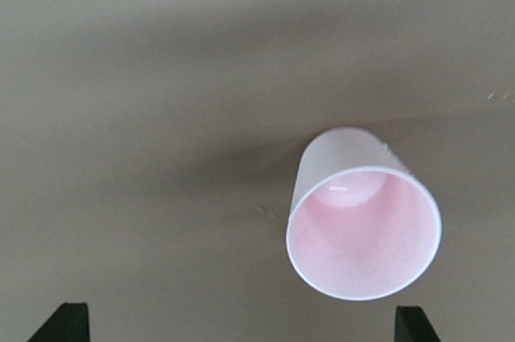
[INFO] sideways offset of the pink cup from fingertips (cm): right 7.3
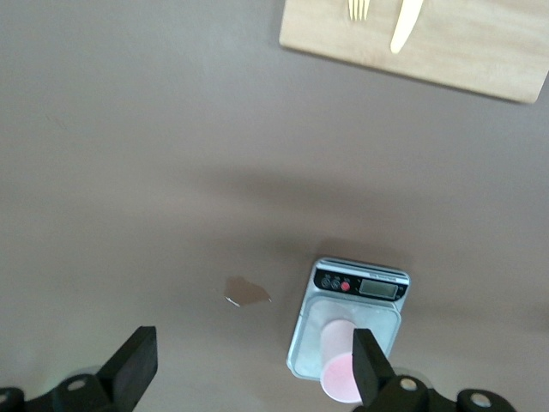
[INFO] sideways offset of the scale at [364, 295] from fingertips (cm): right 13.7
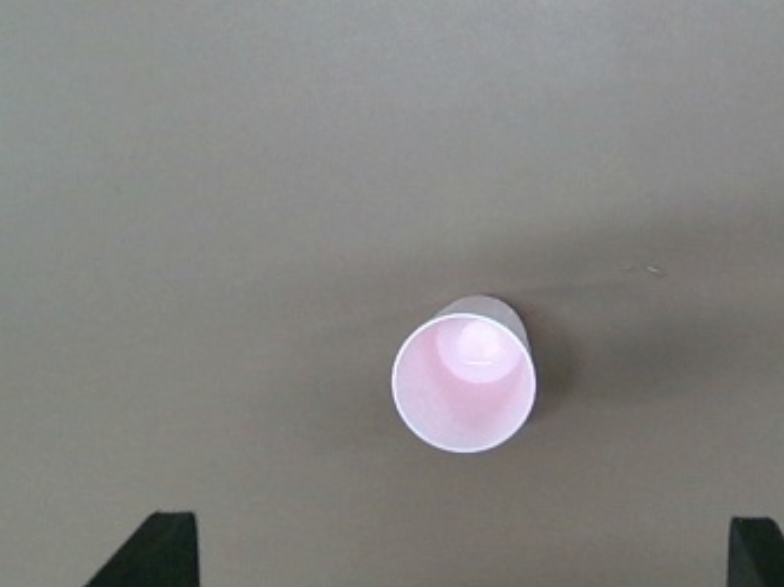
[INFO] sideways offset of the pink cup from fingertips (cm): left 2.8
